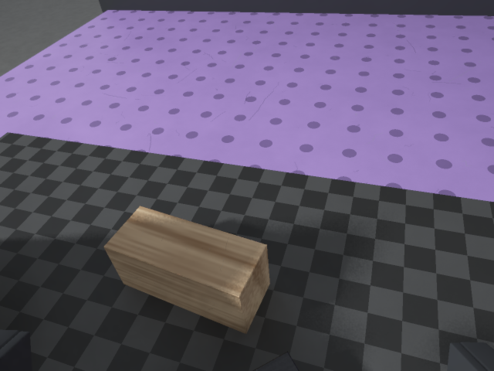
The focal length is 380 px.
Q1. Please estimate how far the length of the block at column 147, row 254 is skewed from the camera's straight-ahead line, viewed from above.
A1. 61°

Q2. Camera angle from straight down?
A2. 48°

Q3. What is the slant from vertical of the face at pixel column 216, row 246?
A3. 90°

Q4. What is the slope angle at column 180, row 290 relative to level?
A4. 90°

